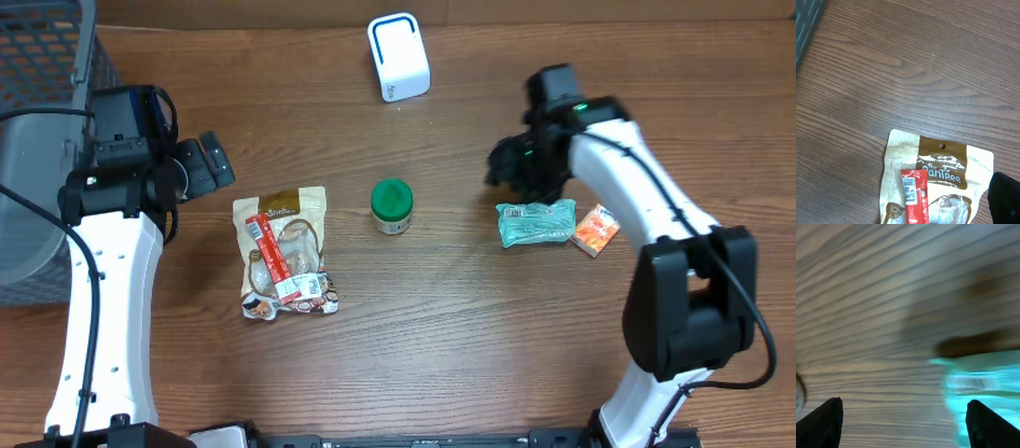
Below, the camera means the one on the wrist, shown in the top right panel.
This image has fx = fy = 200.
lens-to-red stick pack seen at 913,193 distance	25.5 centimetres
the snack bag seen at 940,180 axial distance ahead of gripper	12.8 centimetres
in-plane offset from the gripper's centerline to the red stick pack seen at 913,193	4.4 centimetres right, 13.2 centimetres down
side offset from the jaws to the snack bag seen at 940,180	8.2 centimetres right
